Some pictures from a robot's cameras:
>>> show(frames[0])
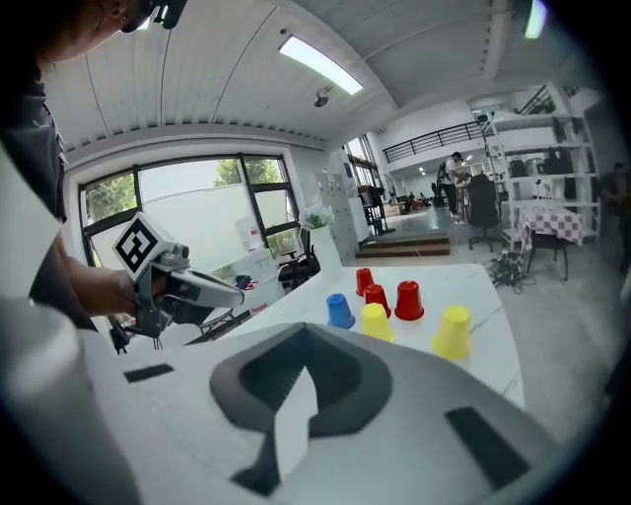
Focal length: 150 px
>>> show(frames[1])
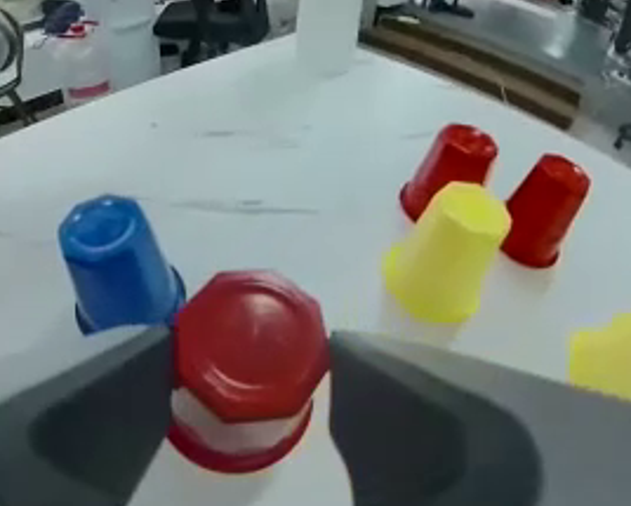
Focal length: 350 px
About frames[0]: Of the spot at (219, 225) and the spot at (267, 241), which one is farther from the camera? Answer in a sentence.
The spot at (267, 241) is further.
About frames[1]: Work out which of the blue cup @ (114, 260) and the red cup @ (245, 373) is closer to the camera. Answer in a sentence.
The red cup is in front.
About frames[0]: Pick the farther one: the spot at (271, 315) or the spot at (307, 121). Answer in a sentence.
The spot at (307, 121) sits farther back.
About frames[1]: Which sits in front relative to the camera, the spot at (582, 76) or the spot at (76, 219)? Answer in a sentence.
The nearer one is the spot at (76, 219).
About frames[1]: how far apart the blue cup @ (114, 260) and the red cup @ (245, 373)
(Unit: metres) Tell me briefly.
About 0.10 meters.
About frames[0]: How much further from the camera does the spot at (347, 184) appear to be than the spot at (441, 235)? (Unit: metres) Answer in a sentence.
My estimate is 1.37 meters.
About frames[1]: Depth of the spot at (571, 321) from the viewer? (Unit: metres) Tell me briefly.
About 0.27 meters from the camera.
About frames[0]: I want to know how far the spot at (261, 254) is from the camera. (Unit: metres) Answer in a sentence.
The depth is 1.92 meters.
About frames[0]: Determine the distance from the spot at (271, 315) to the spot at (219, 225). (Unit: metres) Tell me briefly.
roughly 2.18 meters
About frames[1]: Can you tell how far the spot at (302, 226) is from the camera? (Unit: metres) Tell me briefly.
Looks like 0.29 meters.
